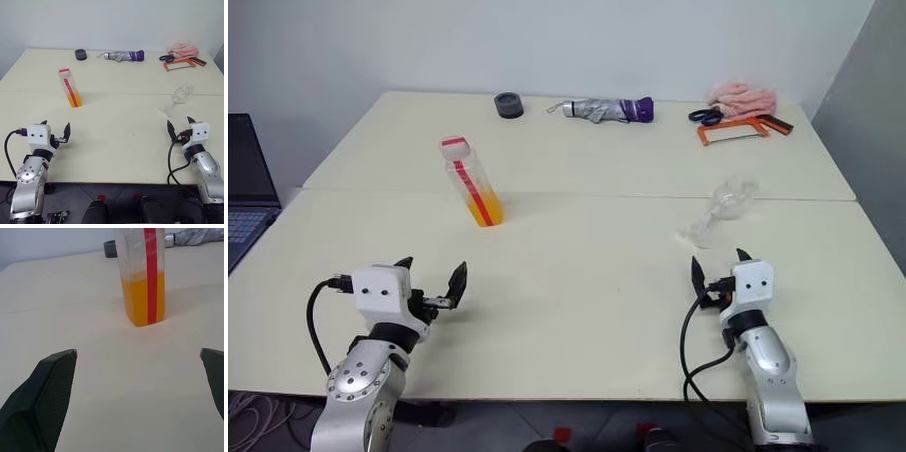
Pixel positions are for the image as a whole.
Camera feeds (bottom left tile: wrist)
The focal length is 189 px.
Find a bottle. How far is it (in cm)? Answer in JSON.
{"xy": [141, 274], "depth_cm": 19.7}
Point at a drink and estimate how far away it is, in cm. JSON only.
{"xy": [144, 297], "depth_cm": 21.3}
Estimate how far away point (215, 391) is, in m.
0.089
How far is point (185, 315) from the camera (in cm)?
24.9
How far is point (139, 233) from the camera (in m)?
0.174
